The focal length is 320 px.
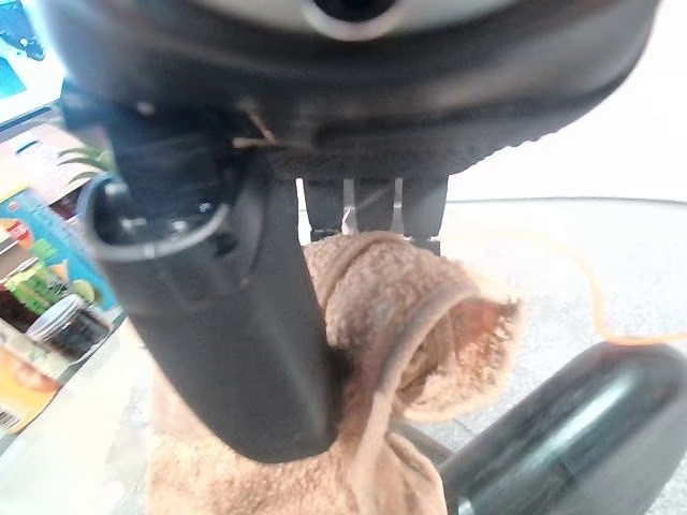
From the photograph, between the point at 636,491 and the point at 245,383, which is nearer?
the point at 245,383

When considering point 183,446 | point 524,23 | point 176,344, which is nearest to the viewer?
point 524,23

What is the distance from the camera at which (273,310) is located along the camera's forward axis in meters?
0.06

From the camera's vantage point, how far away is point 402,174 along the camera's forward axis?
0.07 meters

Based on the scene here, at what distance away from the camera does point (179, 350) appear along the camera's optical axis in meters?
0.06

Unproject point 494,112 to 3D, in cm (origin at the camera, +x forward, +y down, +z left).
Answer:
(5.1, -2.4, -2.4)

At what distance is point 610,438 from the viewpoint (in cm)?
12.0

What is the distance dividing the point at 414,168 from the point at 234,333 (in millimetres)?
48

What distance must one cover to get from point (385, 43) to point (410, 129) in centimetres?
1.4

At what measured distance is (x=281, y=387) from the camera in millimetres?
68

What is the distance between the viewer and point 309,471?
8.0cm

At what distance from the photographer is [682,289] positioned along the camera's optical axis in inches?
7.00

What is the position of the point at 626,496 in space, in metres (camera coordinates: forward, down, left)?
(0.116, 0.084, -0.104)

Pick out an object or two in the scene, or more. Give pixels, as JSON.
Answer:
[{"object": "cloth", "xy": [403, 312]}]

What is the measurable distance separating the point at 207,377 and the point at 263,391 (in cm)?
1.2

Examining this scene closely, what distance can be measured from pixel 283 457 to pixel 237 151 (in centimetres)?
6.8

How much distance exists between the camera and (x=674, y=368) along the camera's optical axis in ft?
0.42
